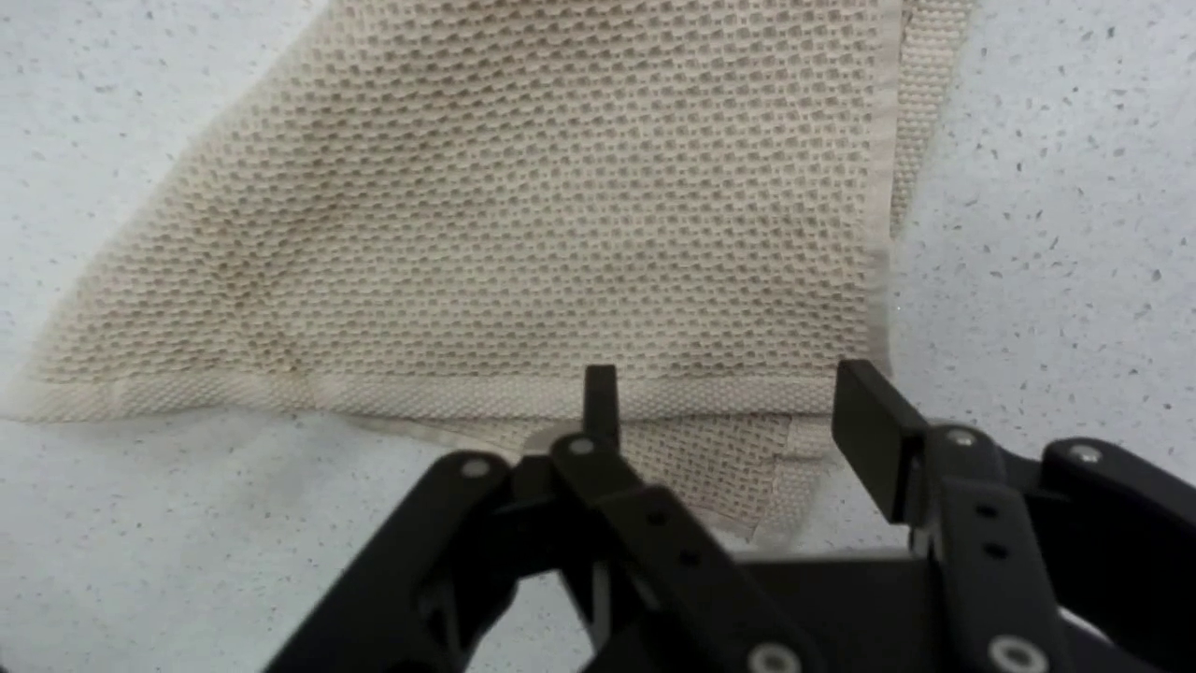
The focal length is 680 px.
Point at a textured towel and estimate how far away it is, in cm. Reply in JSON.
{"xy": [520, 190], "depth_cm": 23.2}
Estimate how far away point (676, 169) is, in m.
0.23
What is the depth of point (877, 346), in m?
0.24
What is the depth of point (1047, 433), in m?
0.25
